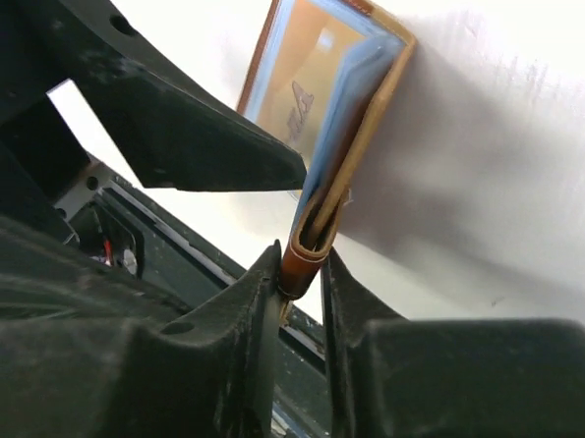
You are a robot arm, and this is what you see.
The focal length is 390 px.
Q: How far does the hand need to go straight ahead to be even with the wallet? (in cm) Tell me briefly.
A: 8.4 centimetres along the approach axis.
Q: How far apart sideways are the gripper tips and the wallet, and in what direction? (in cm) Tell me briefly.
A: Looks like 1.4 centimetres to the right.
Q: Looking at the image, how far left or right of the fingertips is the leather cover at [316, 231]? (in cm) Tell me briefly.
A: Around 0.6 centimetres to the right.
